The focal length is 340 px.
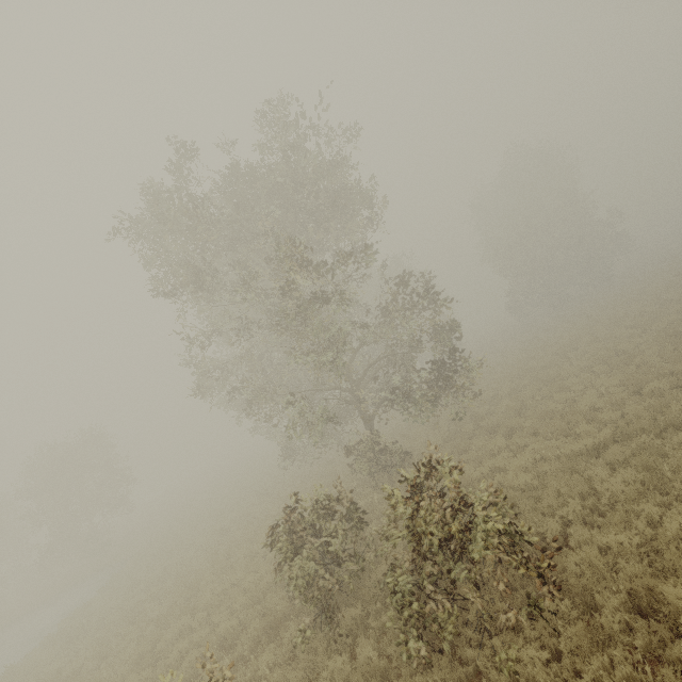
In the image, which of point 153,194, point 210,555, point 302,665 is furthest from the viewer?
point 210,555

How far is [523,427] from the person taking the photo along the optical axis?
1341 centimetres

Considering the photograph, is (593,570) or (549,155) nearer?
(593,570)

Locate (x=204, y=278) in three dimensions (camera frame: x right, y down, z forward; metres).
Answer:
(-5.57, -2.53, 13.86)

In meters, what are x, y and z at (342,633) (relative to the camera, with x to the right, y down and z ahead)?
(0.04, 6.50, 7.57)

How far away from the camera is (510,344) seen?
101 feet

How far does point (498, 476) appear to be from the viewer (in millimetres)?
10227

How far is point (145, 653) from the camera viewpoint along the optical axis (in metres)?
10.9

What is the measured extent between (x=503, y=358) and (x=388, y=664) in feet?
83.1

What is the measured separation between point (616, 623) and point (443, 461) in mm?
3329

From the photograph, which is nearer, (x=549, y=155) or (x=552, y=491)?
(x=552, y=491)

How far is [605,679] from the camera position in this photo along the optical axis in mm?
4555

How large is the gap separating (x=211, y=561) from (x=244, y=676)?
8746 millimetres

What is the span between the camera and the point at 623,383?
41.1 ft

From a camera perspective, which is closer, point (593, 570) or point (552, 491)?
point (593, 570)

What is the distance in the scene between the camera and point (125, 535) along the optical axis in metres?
33.8

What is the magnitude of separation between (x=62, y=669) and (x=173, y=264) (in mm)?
15088

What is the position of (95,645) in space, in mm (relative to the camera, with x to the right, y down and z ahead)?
(-9426, 11675, 13086)

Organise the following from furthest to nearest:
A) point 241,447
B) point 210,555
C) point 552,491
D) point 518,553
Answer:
point 241,447 > point 210,555 > point 552,491 > point 518,553

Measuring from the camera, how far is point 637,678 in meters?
4.55
